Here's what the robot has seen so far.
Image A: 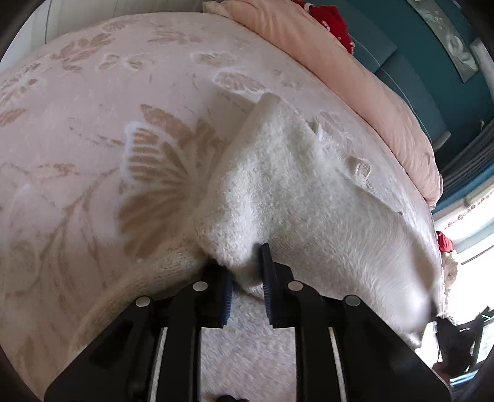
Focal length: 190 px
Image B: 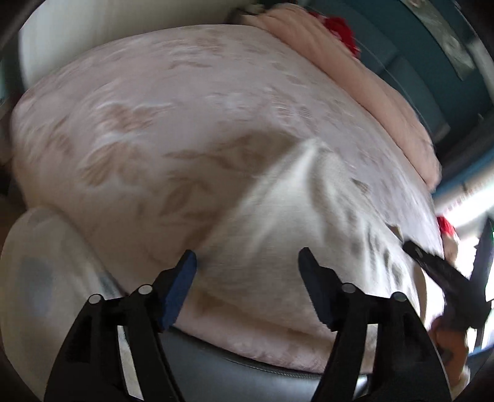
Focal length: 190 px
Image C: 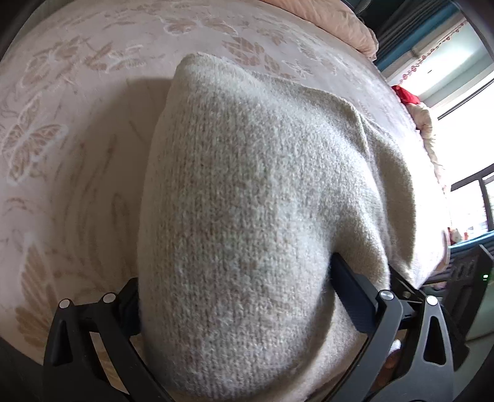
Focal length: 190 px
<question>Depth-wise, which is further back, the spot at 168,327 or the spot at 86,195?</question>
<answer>Probably the spot at 86,195.</answer>
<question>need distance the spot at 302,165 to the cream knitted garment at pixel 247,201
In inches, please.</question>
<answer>I get 1.6 inches.</answer>
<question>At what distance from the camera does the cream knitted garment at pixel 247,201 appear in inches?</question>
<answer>About 2.9 inches from the camera.</answer>
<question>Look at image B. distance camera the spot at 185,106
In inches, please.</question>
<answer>It's about 7.8 inches away.</answer>
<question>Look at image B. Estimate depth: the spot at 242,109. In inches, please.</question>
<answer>I'd say 9.7 inches.</answer>
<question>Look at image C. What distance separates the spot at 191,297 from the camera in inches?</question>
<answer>The spot at 191,297 sits about 2.4 inches away.</answer>
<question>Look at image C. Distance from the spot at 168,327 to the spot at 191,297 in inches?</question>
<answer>approx 0.7 inches</answer>
